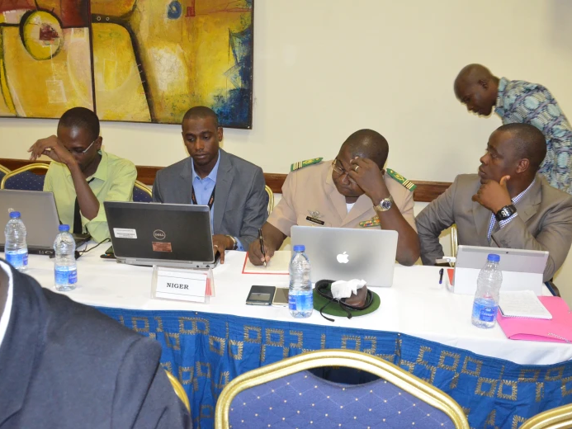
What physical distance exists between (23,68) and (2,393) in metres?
3.93

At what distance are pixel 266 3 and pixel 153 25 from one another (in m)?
0.84

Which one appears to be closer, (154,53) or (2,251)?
(2,251)

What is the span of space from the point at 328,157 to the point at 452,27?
121 centimetres

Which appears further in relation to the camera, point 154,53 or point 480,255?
point 154,53

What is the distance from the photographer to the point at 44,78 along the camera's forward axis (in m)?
4.05

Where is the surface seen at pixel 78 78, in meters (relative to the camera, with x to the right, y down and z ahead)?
(-1.61, -1.05, 3.99)

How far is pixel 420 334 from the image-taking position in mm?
1714

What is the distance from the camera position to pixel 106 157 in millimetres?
2884

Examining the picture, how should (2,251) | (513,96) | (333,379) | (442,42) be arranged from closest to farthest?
(333,379) < (2,251) < (513,96) < (442,42)

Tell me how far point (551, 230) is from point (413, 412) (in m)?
1.43

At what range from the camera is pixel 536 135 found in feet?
7.57

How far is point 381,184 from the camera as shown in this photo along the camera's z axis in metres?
2.29

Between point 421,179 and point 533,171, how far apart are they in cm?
140

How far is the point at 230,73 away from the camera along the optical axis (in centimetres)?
373

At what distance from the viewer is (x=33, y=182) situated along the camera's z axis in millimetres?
3207

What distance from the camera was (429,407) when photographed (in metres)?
1.16

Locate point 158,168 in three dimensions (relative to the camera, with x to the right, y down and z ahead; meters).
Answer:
(-0.99, -0.36, 4.03)

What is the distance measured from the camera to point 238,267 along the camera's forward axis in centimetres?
226

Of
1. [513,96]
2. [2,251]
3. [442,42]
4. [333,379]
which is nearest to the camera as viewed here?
[333,379]

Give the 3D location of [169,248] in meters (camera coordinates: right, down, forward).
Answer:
(-0.47, 0.14, 2.10)

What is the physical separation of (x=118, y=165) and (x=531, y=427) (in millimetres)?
2393

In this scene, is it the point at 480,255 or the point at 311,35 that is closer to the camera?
the point at 480,255
